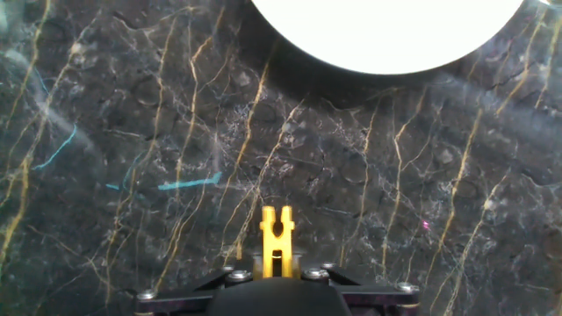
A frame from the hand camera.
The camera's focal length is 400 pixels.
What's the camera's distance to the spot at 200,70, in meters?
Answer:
0.270
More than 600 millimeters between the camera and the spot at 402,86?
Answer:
nope
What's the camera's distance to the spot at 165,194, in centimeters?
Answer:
26.6
